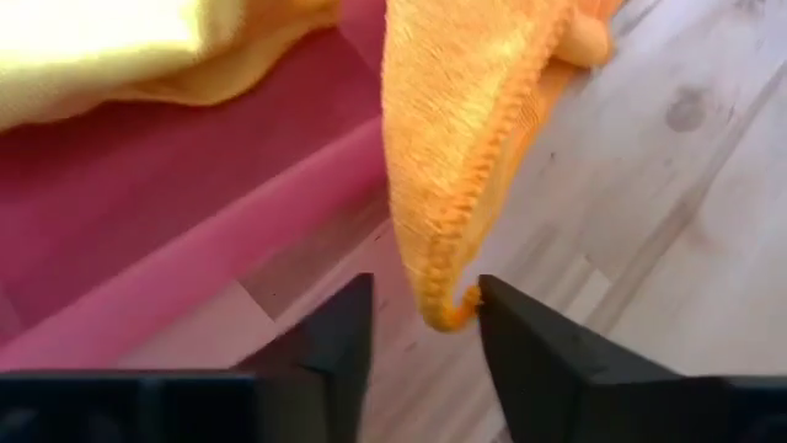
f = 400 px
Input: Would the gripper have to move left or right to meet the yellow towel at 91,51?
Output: left
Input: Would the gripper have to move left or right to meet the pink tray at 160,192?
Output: left
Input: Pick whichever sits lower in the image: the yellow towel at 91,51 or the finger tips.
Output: the finger tips
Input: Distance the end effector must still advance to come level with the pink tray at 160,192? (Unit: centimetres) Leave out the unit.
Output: 5.4
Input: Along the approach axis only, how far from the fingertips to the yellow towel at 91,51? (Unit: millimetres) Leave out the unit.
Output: 36
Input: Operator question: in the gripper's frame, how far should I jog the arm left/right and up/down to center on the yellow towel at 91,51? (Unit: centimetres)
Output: left 10.4 and up 6.4
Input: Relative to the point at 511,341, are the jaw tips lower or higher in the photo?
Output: higher
